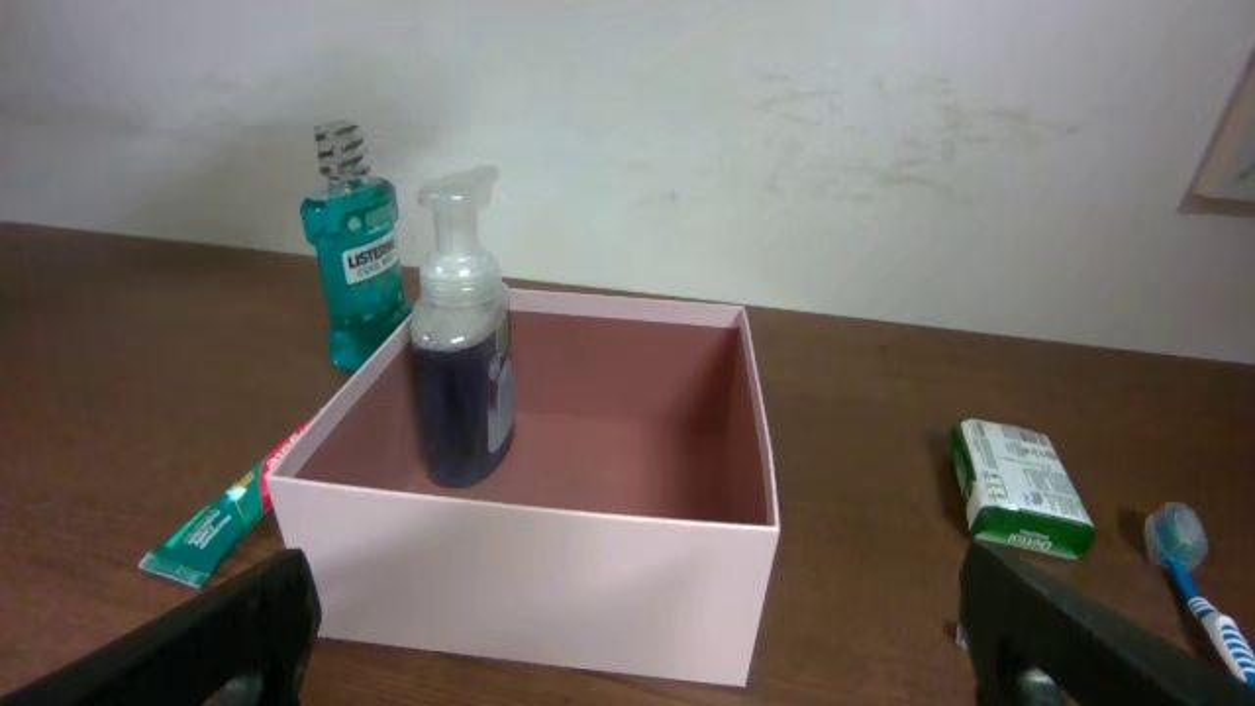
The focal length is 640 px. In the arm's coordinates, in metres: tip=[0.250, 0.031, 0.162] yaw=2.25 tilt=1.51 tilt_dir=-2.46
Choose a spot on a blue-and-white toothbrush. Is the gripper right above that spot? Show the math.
Blue-and-white toothbrush: pixel (1173, 528)
Going straight down, the gripper lands: below the picture
Offset right in the picture ≈ 0.299 m
Offset up in the picture ≈ 0.188 m
Picture right, in the arm's axes = (cos(yaw), sin(yaw)) = (cos(2.25), sin(2.25)) = (-0.628, 0.778)
Picture up, in the arm's axes = (-sin(yaw), cos(yaw)) = (-0.778, -0.628)
Move = offset right × picture right + offset up × picture up = 0.299 × (-0.628, 0.778) + 0.188 × (-0.778, -0.628) = (-0.334, 0.115) m
Goal = tip + move = (0.250, 0.031) + (-0.334, 0.115) = (-0.084, 0.146) m
Length of the move = √((-0.334)² + 0.115²) = 0.353 m
Lined up (within 0.02 m)? 0.353 ≥ 0.02, so no
